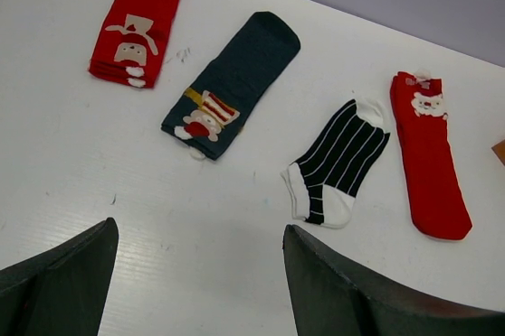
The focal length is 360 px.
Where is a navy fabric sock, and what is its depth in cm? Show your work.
Location: (214, 107)
Edges: (208, 65), (257, 100)
Size in the image = √((257 - 208)² + (100 - 65)²) = 60 px
Physical size ≈ 7.8 cm
Distance from the camera = focal length × physical size / size in the image = 360 × 7.8 / 60 = 46.8 cm
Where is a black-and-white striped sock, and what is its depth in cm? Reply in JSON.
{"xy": [322, 180], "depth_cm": 43.6}
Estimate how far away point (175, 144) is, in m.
0.423
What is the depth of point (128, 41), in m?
0.443
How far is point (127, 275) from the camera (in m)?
0.366
